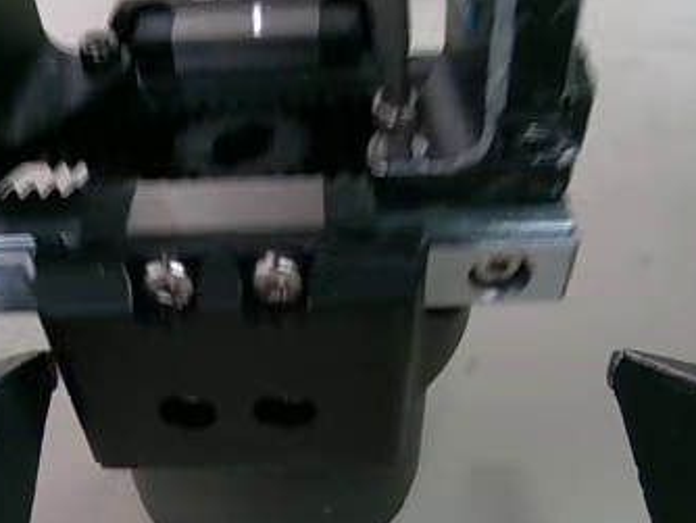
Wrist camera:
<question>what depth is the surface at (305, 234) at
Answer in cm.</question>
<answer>Roughly 7.3 centimeters.</answer>
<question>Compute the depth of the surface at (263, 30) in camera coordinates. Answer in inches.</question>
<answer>Roughly 3.9 inches.</answer>
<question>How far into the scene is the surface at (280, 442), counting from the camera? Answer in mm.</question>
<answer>Roughly 84 millimeters.</answer>
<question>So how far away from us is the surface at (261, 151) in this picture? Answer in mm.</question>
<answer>Roughly 92 millimeters.</answer>
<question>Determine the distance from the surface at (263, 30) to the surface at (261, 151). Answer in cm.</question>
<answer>Roughly 1.7 centimeters.</answer>
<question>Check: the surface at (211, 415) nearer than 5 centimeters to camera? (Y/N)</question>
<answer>N.</answer>
